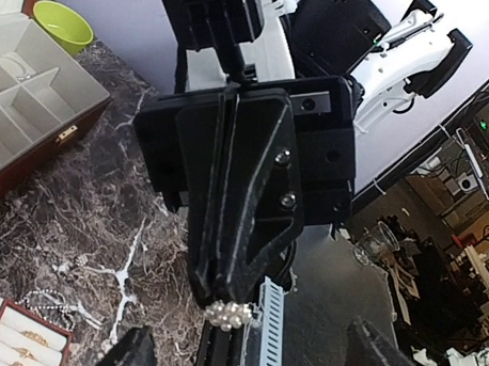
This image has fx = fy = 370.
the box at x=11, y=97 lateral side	left
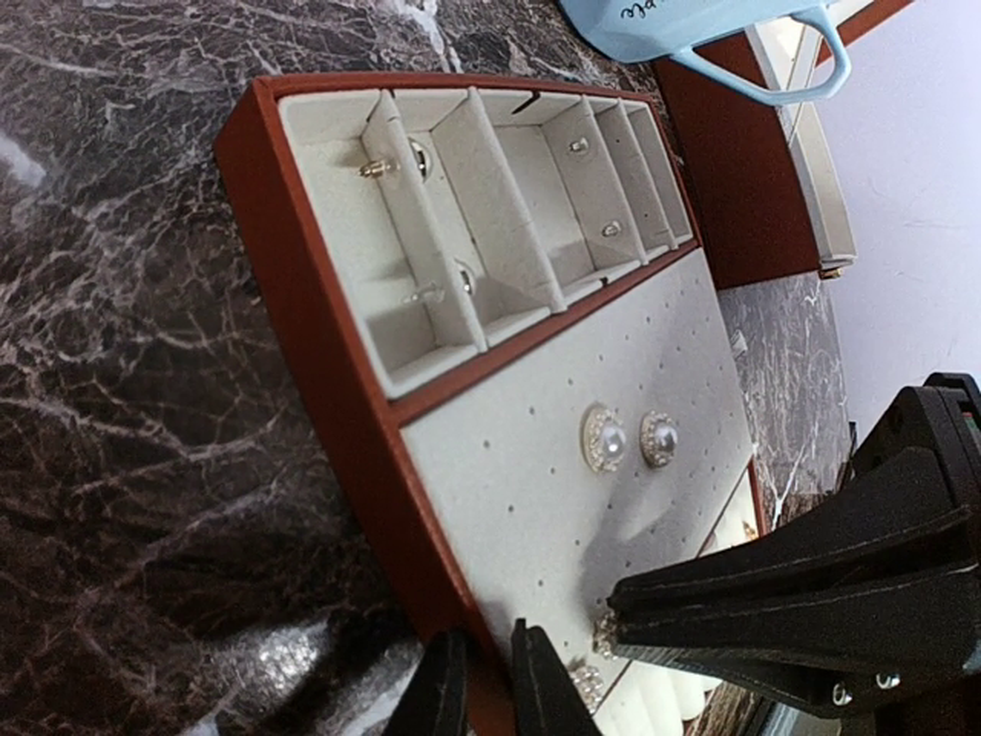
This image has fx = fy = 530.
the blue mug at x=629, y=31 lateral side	right
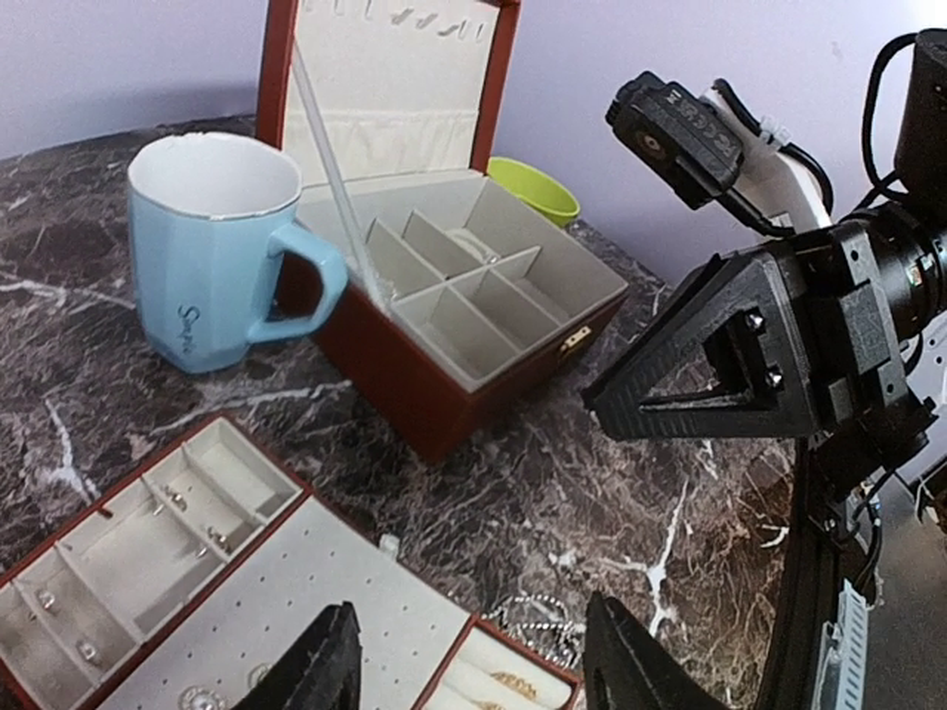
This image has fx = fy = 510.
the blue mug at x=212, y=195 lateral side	left
